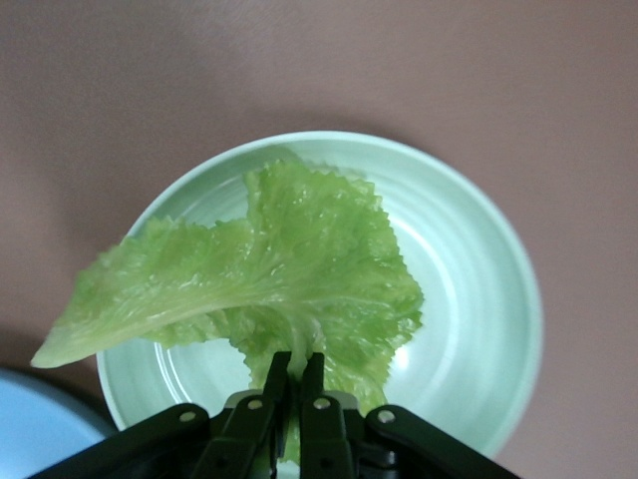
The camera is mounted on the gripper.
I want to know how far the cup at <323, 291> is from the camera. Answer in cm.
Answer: Can't see any cup
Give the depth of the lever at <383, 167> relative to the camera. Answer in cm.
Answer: Can't see any lever
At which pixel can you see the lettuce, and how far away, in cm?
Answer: <300, 270>, 15.4 cm
